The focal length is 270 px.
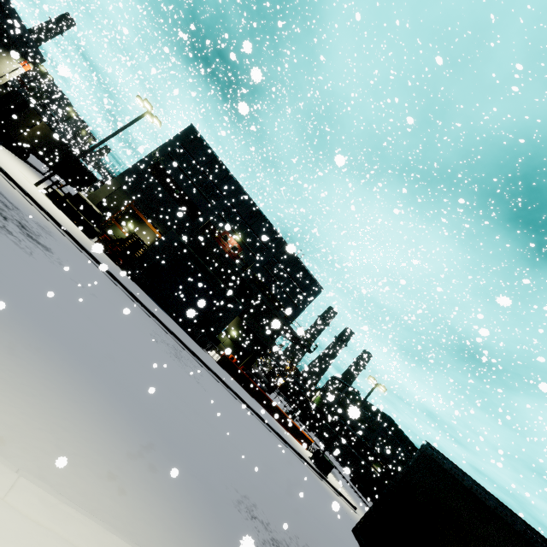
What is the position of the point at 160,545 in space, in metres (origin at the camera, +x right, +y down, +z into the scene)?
(-1.74, 4.17, 4.19)

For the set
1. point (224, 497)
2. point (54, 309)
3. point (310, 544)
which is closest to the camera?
point (224, 497)

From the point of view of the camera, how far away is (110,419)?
224 inches

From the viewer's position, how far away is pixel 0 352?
15.2ft

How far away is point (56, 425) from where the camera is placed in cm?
440

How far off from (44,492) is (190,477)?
163 inches

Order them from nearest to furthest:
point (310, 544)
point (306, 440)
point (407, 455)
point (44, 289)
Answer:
1. point (44, 289)
2. point (310, 544)
3. point (306, 440)
4. point (407, 455)

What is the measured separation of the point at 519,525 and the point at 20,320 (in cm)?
1053

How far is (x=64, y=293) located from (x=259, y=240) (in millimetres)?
25119

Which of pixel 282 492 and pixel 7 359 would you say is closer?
pixel 7 359

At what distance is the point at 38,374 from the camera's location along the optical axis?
4.96 metres

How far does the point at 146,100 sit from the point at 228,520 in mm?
24593

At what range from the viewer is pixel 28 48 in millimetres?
39719

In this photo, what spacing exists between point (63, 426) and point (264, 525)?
634 centimetres

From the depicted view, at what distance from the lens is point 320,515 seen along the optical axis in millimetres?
13125

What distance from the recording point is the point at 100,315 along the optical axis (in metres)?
10.1

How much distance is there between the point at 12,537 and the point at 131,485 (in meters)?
2.44

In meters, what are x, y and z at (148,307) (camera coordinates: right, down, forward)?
(-8.02, 2.16, 17.52)

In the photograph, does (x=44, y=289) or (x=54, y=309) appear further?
(x=44, y=289)

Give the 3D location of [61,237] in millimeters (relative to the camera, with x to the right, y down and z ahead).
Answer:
(-11463, -1968, 14820)

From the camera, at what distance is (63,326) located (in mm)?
7156

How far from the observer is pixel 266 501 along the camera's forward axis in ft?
29.8

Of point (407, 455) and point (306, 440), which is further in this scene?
point (407, 455)
